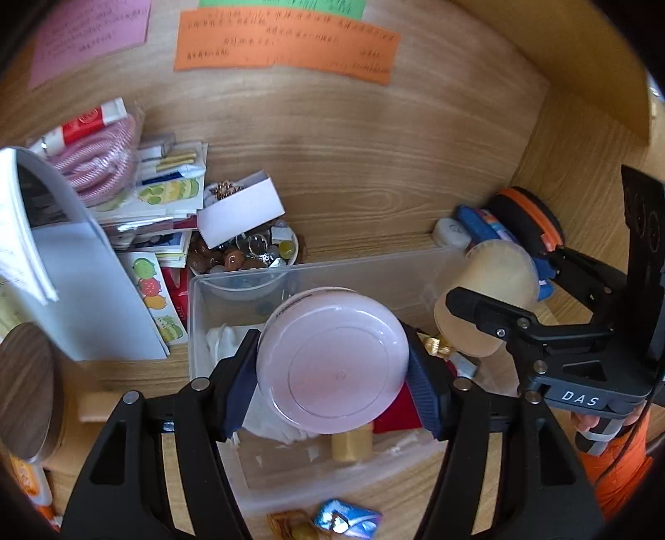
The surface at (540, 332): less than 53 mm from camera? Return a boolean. false
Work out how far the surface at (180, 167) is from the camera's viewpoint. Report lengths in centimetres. 14.8 cm
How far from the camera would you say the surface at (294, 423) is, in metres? 0.086 m
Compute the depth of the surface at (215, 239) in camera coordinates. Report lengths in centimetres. 19.4 cm
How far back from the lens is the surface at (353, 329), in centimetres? 9.0 cm
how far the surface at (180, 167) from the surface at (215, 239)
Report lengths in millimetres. 67 mm
